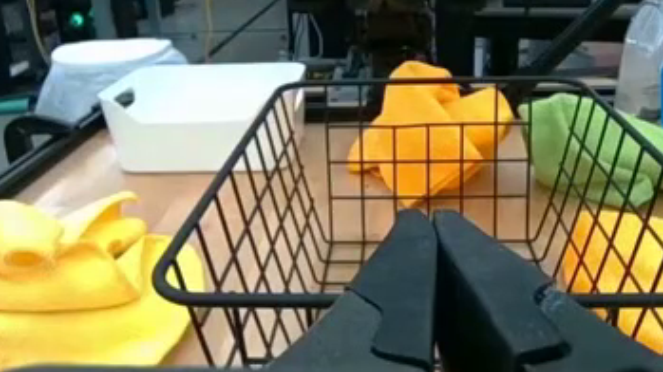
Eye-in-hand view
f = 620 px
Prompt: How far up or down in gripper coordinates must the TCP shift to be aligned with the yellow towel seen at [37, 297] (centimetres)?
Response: 14.2 centimetres down.

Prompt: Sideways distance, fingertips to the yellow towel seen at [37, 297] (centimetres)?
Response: 19.9 centimetres to the left.

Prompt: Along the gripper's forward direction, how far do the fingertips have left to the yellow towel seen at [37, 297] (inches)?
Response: 7.7 inches.

